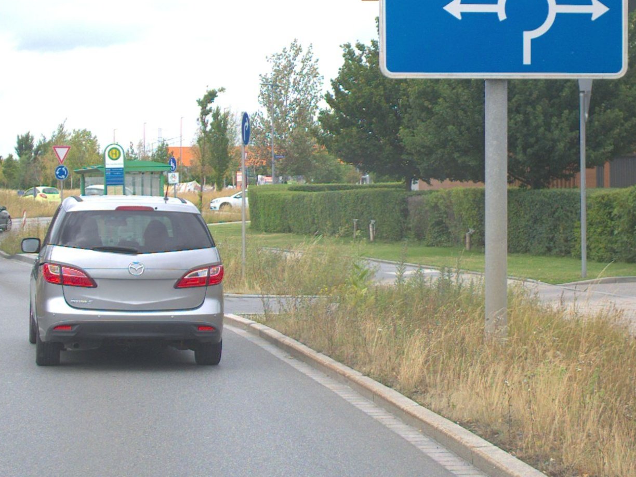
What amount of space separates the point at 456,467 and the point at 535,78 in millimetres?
7845

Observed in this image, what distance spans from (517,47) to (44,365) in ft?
18.6

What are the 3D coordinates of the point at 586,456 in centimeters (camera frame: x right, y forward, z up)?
(143, 951, -115)

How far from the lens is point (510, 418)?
37.3ft

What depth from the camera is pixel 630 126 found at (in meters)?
38.2

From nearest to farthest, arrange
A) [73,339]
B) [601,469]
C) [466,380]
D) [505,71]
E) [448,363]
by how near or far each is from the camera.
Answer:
[601,469] → [466,380] → [448,363] → [73,339] → [505,71]

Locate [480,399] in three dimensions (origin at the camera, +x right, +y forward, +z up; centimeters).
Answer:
(113, 1236, -111)

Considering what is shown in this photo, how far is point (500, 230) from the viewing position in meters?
40.7

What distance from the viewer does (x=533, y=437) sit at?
10.8 metres

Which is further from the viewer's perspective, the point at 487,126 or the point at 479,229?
the point at 479,229

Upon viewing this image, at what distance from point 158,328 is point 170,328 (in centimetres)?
11

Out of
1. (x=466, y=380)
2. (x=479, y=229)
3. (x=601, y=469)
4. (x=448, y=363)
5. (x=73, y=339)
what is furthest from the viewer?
(x=479, y=229)

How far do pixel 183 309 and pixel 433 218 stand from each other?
3091cm

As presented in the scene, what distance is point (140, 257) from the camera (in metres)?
15.6

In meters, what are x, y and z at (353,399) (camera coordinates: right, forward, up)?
(0.28, 14.30, -1.28)

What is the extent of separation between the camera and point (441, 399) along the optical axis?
13.1 meters

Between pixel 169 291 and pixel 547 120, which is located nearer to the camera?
pixel 169 291

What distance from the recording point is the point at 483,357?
47.4ft

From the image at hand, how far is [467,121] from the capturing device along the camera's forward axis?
37838 millimetres

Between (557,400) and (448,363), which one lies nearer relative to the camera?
(557,400)

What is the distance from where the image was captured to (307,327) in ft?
67.4

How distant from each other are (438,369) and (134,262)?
319 cm

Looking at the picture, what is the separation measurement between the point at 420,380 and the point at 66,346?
3.55m
